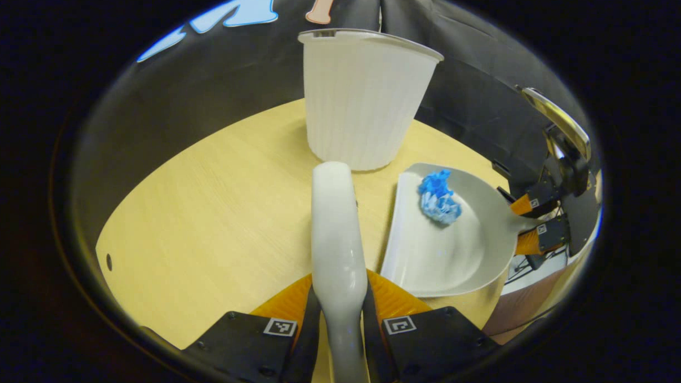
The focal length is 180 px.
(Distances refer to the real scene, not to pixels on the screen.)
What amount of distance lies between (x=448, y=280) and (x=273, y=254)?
224 mm

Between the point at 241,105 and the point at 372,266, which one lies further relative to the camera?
the point at 241,105

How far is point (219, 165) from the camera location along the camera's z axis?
0.24 metres

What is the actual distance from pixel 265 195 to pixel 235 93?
0.32 meters

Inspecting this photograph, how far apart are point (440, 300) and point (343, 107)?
12.09 inches

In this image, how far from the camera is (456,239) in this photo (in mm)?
218

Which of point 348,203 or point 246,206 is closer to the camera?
point 348,203

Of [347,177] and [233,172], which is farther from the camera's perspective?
[233,172]

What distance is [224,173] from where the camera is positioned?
0.23 meters

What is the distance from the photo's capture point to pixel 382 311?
0.249 ft

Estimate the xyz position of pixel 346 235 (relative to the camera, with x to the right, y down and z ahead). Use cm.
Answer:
(0.4, 3.3, 11.5)

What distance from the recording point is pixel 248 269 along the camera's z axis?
15.4cm

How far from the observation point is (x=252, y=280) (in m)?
0.15

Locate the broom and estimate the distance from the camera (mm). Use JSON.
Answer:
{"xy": [336, 235], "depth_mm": 114}

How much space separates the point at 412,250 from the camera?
205 millimetres

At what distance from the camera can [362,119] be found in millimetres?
203

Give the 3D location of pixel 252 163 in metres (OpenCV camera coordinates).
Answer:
(-0.141, -0.051, 0.255)

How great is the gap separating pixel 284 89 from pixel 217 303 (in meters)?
0.55
